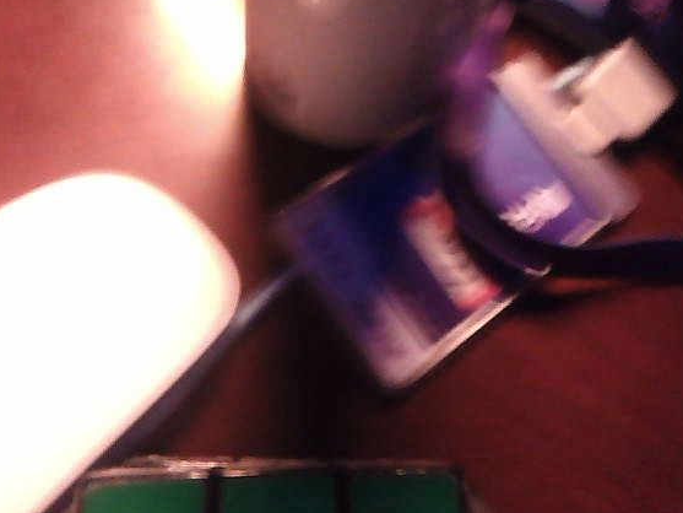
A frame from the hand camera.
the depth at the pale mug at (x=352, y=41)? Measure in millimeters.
Estimated at 124 millimeters.
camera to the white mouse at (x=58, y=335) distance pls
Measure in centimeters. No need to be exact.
I'd say 12 centimeters.
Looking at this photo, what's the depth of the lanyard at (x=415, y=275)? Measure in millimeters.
Roughly 155 millimeters.
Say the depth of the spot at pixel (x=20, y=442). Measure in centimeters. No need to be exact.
It's roughly 11 centimeters from the lens.
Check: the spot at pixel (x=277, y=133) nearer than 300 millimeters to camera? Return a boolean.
True
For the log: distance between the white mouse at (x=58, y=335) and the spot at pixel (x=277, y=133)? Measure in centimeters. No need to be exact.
roughly 8 centimeters
